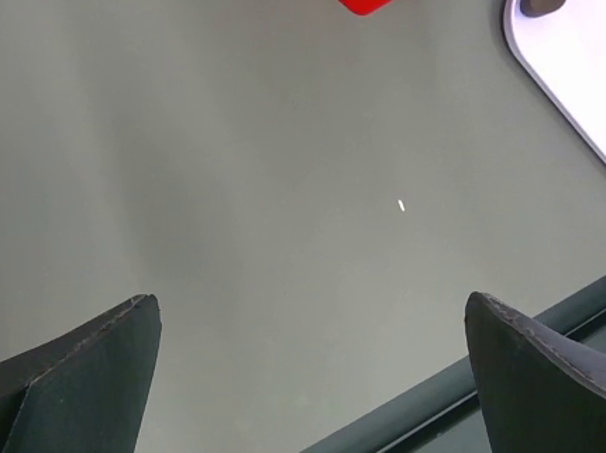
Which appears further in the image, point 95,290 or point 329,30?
point 329,30

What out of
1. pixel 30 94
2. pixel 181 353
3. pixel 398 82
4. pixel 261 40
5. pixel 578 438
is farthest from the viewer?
pixel 398 82

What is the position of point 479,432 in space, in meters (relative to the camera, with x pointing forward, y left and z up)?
(0.386, -0.126, -0.147)

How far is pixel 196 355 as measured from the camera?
0.297m

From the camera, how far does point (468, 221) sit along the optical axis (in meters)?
0.385

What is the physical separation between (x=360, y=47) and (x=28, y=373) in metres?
0.299

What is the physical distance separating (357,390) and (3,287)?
209mm

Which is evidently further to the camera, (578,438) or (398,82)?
(398,82)

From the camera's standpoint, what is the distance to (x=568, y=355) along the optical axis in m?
0.097

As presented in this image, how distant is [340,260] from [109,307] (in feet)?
0.448

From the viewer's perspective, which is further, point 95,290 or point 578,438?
point 95,290

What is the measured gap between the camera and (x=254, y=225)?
0.313 meters

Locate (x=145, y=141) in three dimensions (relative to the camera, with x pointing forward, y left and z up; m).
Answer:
(0.285, 0.081, 0.044)

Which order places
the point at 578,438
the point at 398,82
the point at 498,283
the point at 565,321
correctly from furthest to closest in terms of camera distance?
1. the point at 565,321
2. the point at 498,283
3. the point at 398,82
4. the point at 578,438

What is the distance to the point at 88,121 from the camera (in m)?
0.272

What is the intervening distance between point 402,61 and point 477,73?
2.55 inches

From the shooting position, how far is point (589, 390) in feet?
0.266

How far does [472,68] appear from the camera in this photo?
15.19 inches

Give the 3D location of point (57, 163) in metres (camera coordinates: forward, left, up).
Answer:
(0.266, 0.119, 0.030)

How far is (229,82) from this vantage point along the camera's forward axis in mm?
305

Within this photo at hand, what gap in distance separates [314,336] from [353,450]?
0.285ft

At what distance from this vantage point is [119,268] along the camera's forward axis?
279 millimetres

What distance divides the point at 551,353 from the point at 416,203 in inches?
10.66
